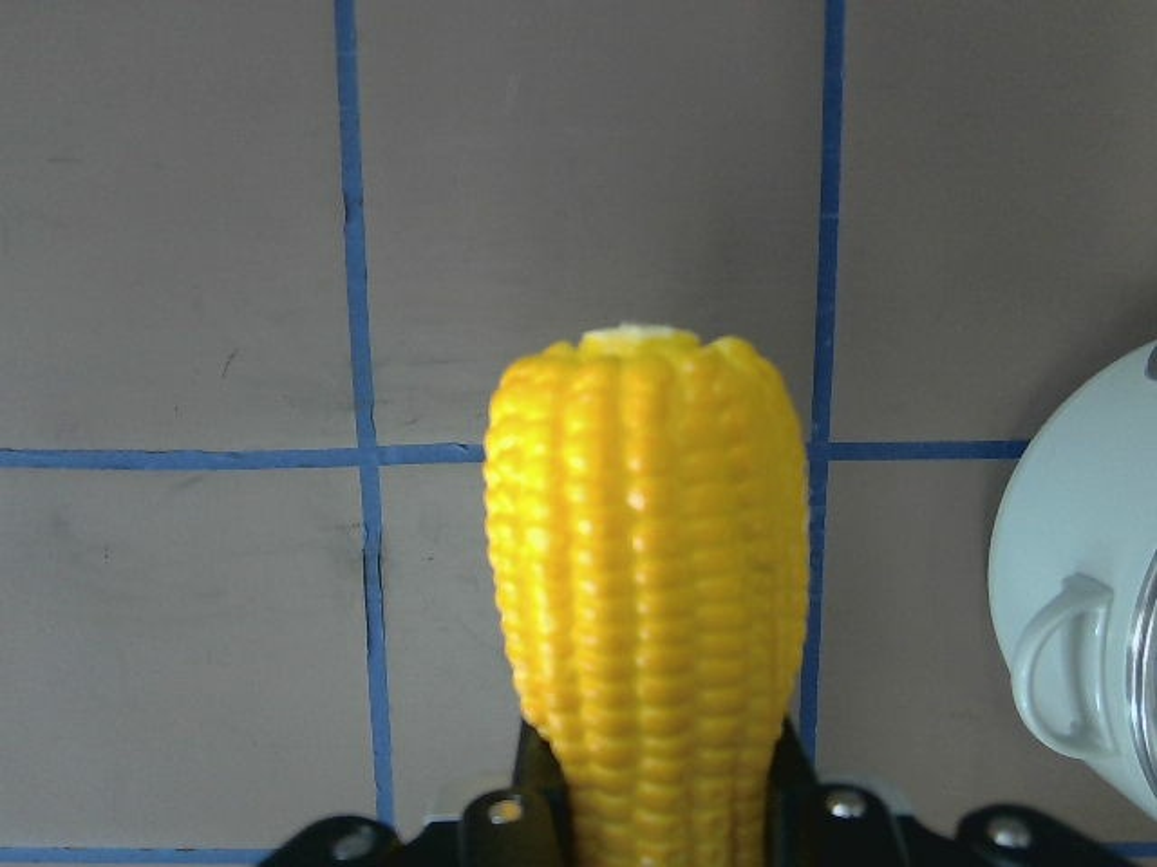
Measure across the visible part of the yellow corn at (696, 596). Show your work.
Real size ≈ 4.7 cm
Edges: (498, 596), (805, 596)
Size in pixels = 805 - 498 = 307 px
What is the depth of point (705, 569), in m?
0.116
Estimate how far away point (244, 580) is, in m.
0.455
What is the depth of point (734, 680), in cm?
12.0
